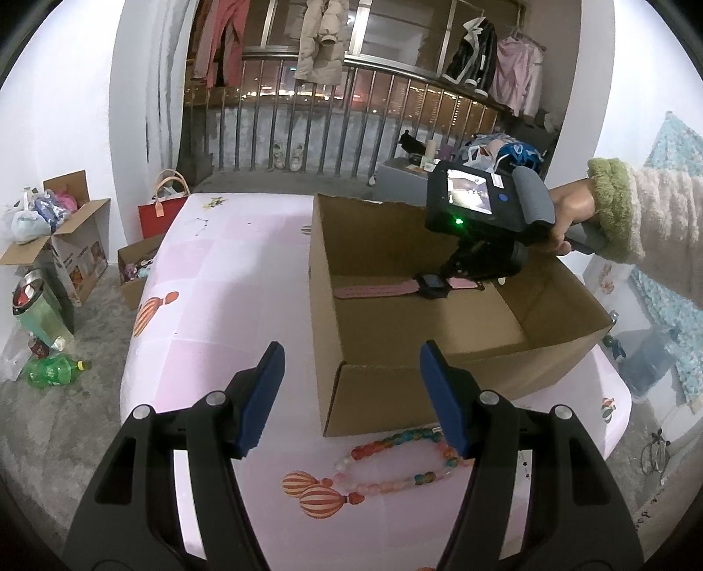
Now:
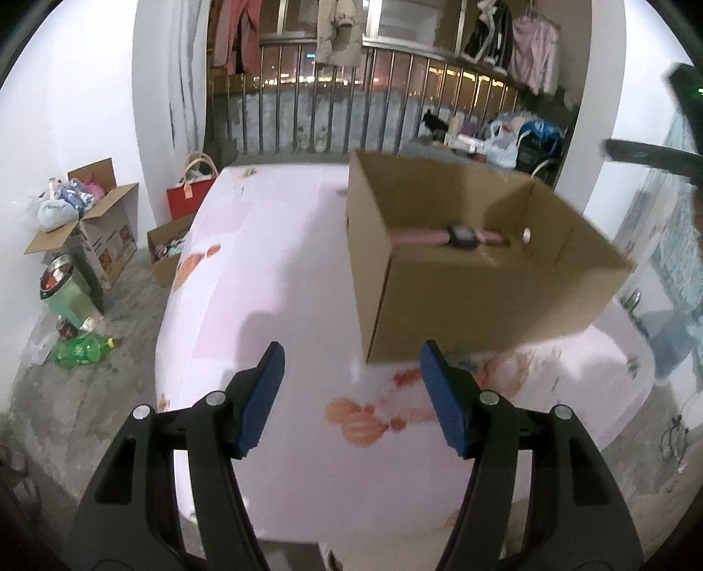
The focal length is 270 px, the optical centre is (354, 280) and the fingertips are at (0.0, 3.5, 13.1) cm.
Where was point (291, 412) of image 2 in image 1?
[253, 476]
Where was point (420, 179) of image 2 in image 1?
[388, 226]
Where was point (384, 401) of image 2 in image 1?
[342, 475]
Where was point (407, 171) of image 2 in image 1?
[375, 217]
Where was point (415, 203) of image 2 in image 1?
[382, 251]
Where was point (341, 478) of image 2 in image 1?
[302, 544]
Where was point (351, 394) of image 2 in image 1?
[308, 467]
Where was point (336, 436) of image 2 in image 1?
[295, 506]
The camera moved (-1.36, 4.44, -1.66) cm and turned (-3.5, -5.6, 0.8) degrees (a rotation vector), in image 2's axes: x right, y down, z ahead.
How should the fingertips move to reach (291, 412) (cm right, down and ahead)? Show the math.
In image 1: (253, 476)
Lens distortion: too large to triangulate
Depth by eye ≈ 17.7 cm
Right of the camera ≈ -4.7 cm
Down from the camera ≈ 9.7 cm
Offset = (right, down, depth) - fingertips = (-4.7, 9.7, 17.7) - (0.0, 3.5, 13.1) = (-4.7, 6.2, 4.6) cm
Is that point where the fingertips would close? no
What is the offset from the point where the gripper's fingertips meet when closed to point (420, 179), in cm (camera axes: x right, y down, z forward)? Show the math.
In image 1: (388, 226)
Lens distortion: too large to triangulate
Depth by eye ≈ 32.2 cm
Right of the camera ≈ 8.4 cm
Down from the camera ≈ -12.9 cm
Offset = (right, down, depth) - fingertips = (8.4, -12.9, 32.2) - (0.0, 3.5, 13.1) = (8.4, -16.4, 19.1) cm
Is that point where the fingertips would close? no
